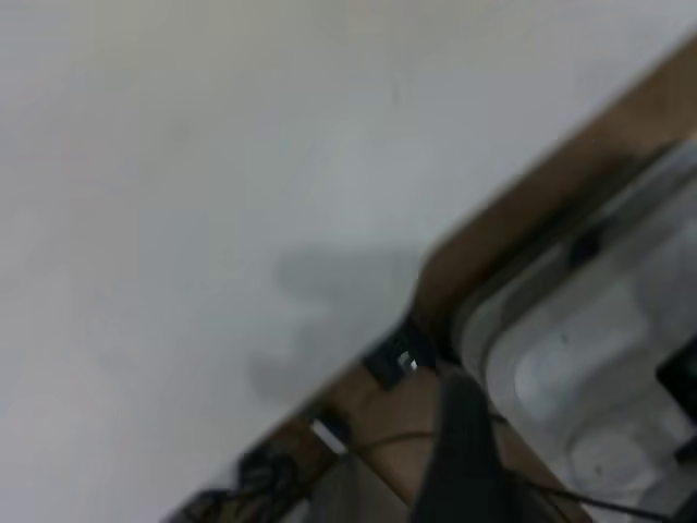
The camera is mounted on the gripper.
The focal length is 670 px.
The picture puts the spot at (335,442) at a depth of 126.2 centimeters.
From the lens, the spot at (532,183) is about 127.5 centimeters away.
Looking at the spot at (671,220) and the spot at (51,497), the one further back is the spot at (671,220).
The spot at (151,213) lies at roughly 41.3 centimeters from the camera.
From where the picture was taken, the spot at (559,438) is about 113.7 centimeters away.
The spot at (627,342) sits 112.6 centimeters from the camera.
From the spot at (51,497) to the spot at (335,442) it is 87.2 centimeters.
